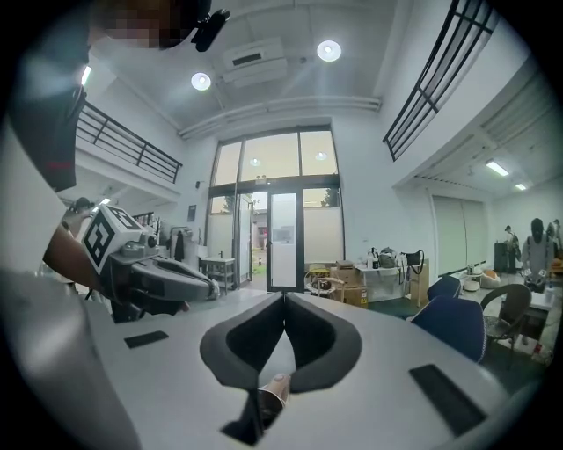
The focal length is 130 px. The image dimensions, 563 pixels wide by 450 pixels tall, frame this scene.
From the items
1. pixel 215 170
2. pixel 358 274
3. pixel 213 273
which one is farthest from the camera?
pixel 215 170

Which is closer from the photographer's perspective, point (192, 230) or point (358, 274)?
point (358, 274)

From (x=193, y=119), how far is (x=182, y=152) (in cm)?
135.4

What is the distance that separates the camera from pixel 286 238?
3409 millimetres

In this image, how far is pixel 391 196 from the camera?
2.756 m

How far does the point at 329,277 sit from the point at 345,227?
1218 mm

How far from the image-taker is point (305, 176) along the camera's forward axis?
11.258 feet

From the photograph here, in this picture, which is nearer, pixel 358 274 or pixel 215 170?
pixel 358 274

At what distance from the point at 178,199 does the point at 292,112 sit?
15.567 feet

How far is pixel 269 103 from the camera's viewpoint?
10.679ft

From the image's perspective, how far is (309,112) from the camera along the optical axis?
11.398ft

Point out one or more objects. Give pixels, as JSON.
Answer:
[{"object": "tea bag", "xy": [277, 387]}]

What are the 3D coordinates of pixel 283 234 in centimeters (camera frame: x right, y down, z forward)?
(1.2, 20.0, 343.8)

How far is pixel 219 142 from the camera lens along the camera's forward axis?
4269 mm

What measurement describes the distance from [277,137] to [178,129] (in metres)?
3.997

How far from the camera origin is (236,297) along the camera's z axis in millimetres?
2845

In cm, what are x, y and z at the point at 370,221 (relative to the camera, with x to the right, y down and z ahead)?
(205.1, -12.9, 279.9)

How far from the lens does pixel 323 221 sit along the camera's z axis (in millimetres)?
3296
